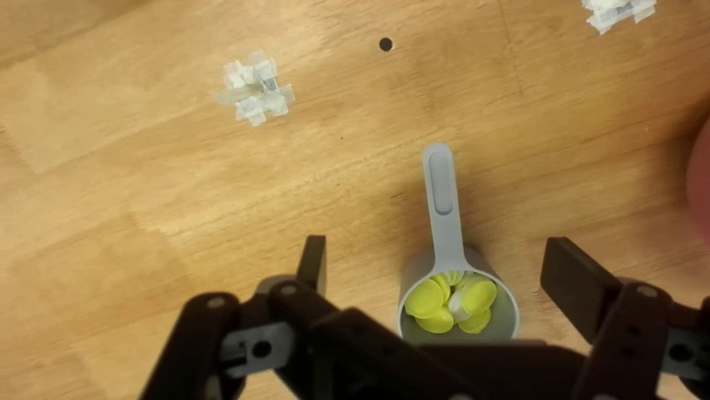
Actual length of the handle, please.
85 mm or so.
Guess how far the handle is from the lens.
Its depth is about 260 mm.
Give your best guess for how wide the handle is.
19 mm or so.
